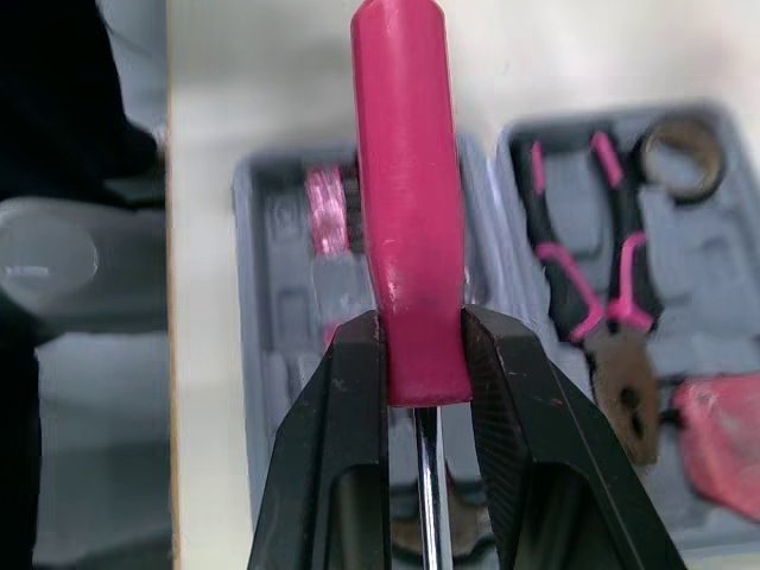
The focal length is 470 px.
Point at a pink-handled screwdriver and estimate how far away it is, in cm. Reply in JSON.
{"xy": [403, 215], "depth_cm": 9.6}
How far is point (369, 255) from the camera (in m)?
0.099
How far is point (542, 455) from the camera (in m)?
0.058
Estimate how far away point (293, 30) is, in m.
0.263
